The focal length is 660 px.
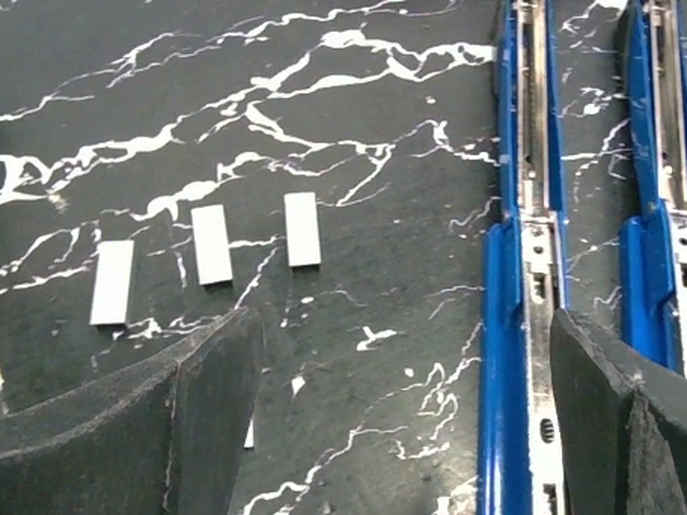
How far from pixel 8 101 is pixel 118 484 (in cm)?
27.5

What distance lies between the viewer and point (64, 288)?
0.895 ft

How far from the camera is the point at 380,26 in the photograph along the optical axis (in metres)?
0.338

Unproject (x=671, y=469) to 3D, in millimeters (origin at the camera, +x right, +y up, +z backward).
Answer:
(38, -24, -71)

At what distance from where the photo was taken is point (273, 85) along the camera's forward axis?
0.319 meters

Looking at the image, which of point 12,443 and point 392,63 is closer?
point 12,443

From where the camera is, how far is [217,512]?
126 mm

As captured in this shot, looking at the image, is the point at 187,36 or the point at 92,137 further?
the point at 187,36

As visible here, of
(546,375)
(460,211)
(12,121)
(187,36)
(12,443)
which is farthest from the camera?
(187,36)

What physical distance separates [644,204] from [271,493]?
0.634ft

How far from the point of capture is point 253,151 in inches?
11.91

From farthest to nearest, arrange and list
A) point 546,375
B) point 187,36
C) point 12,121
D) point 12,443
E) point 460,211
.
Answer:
point 187,36
point 12,121
point 460,211
point 546,375
point 12,443

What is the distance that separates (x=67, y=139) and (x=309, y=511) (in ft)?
0.628

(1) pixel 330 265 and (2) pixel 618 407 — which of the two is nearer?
(2) pixel 618 407

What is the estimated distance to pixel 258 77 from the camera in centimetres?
32.2

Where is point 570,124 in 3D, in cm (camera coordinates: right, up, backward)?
(11.2, 6.6, -31.0)

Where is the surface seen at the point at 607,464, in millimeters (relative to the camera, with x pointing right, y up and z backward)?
(41, -32, -97)

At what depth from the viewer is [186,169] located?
298 millimetres

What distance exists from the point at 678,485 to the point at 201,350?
80 millimetres

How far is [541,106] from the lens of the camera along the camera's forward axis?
11.13 inches

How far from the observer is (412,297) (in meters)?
0.270

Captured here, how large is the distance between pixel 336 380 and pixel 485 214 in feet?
0.325

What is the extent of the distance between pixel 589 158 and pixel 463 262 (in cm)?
8.7
